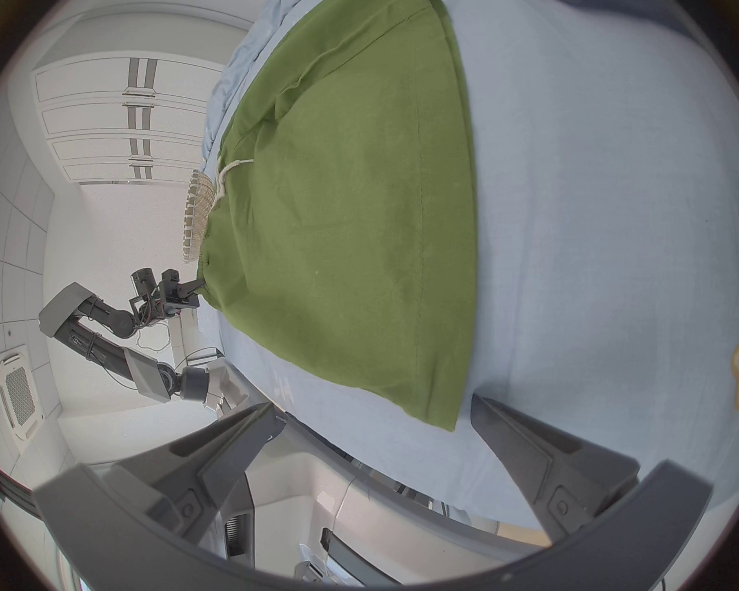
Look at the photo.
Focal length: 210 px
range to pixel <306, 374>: 17 cm
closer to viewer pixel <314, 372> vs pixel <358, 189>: pixel <358, 189>
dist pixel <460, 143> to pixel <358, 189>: 6 cm
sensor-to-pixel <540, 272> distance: 6 cm
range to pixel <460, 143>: 8 cm
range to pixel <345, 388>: 14 cm
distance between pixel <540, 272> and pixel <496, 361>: 4 cm
